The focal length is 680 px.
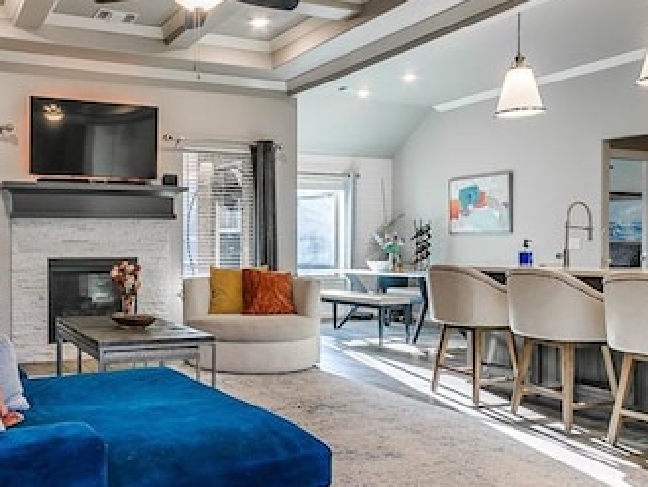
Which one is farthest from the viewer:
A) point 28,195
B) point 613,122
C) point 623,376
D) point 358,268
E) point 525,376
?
point 358,268

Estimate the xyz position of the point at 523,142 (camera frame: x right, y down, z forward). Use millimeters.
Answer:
(2254, -1183, 8396)

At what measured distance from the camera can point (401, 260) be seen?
33.0 feet

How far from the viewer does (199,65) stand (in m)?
6.16

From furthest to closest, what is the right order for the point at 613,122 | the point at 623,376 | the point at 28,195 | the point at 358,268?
the point at 358,268
the point at 613,122
the point at 28,195
the point at 623,376

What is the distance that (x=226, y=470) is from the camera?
2001 mm

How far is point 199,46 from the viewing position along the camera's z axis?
6080 mm

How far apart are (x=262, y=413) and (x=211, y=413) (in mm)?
179

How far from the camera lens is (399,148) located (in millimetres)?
10323

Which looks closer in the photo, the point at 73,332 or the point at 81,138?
the point at 73,332

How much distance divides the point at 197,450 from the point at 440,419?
2.59 metres

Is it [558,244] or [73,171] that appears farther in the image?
[558,244]

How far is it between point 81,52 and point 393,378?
3809 mm

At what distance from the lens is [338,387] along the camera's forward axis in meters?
5.12

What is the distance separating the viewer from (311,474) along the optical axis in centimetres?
218

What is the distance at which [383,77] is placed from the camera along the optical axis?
7.68 meters

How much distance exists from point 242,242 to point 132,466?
5223mm

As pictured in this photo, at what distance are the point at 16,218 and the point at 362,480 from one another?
405 cm

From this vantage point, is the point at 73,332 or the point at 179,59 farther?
the point at 179,59

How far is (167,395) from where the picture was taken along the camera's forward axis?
8.52ft

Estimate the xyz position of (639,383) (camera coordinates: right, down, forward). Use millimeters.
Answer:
(1901, 866, 4592)

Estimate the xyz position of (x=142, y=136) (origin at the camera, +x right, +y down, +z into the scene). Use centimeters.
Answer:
(-174, -103, 625)

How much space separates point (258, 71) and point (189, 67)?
670 millimetres
